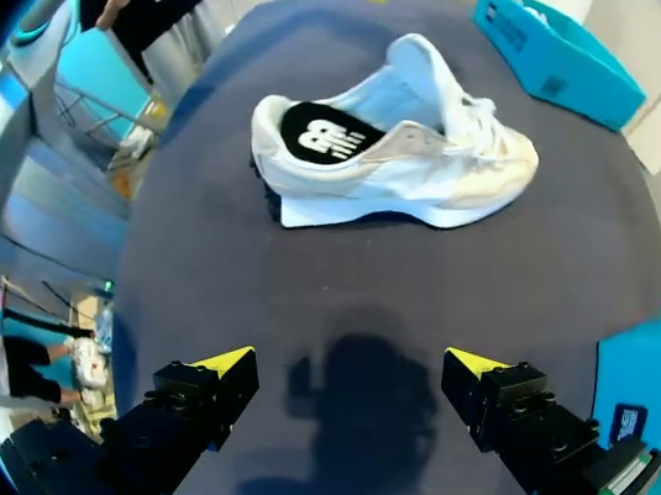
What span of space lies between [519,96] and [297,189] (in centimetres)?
40.9

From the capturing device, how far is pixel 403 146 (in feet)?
0.540

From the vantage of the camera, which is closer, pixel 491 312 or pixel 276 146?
pixel 276 146

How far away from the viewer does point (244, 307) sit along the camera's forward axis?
0.808 ft

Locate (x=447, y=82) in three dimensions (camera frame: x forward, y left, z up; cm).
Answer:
(12.4, -6.9, 10.3)

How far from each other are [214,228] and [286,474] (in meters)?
0.280

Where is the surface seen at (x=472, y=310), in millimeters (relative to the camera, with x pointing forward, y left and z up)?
(215, -134, -59)

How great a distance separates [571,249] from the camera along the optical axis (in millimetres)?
213

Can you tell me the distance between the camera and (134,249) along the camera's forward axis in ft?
0.959

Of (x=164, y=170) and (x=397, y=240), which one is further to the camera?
(x=164, y=170)

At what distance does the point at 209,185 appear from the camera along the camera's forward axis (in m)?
0.302

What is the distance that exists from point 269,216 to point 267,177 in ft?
0.234

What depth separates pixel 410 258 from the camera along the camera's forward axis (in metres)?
0.239

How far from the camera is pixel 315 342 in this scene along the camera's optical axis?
22.7 cm

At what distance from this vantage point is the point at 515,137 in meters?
0.198

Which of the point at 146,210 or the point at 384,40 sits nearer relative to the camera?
the point at 146,210

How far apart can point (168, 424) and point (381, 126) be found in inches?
10.15

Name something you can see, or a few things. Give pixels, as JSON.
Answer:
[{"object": "tongue", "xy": [433, 68]}, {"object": "white laces", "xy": [483, 126]}]
